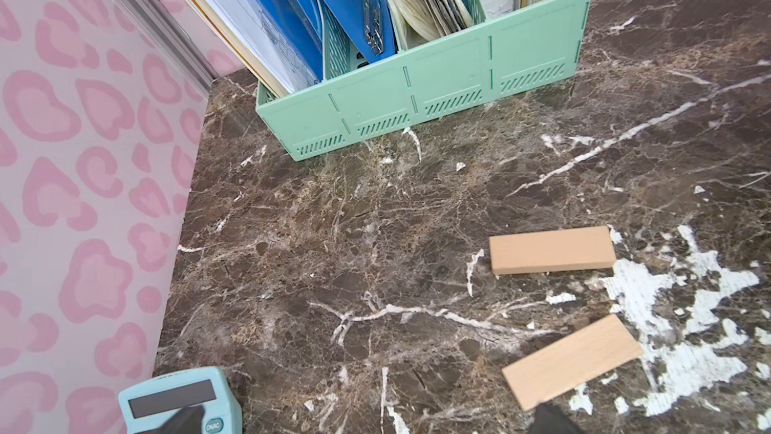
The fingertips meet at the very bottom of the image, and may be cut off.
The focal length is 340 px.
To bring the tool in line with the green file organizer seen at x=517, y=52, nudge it right.
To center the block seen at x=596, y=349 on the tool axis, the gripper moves 16 centimetres to the right and 9 centimetres down.
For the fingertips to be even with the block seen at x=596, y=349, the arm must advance 12 centimetres.
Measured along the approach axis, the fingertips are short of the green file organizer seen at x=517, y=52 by 30 centimetres.
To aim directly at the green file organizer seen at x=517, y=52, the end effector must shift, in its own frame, up.
